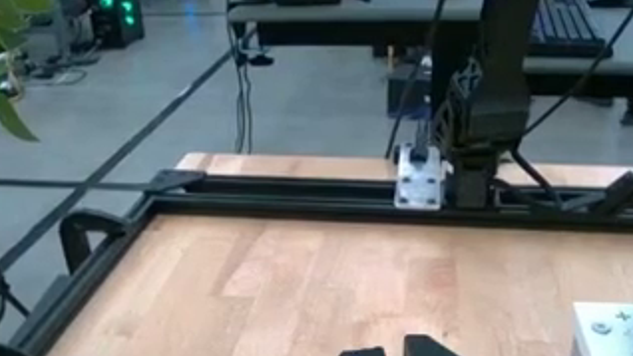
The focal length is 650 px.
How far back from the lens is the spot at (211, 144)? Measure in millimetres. Its depth is about 3320 millimetres.
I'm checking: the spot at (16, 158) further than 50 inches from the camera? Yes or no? yes
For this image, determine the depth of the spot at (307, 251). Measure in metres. It's 0.677 metres away.
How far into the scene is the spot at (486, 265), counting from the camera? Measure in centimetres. I'd say 63.8 centimetres.
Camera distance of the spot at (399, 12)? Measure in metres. I'd say 1.062 metres.
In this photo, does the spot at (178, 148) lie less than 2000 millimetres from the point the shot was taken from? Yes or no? no
